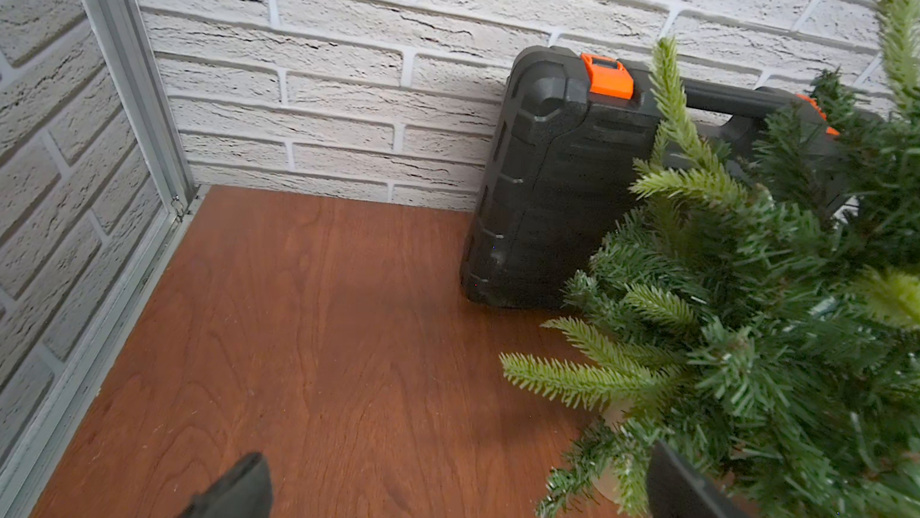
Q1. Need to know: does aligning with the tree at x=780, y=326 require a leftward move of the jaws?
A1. Nope

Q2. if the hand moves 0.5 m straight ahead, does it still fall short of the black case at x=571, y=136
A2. Nope

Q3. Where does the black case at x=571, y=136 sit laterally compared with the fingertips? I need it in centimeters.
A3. 9.0 cm to the right

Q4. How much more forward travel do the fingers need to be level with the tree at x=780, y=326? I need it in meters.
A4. Around 0.118 m

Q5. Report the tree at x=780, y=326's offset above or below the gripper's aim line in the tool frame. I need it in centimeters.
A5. 5.7 cm down

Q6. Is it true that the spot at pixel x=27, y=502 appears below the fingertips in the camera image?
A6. Yep

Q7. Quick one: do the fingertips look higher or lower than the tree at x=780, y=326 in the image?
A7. Lower

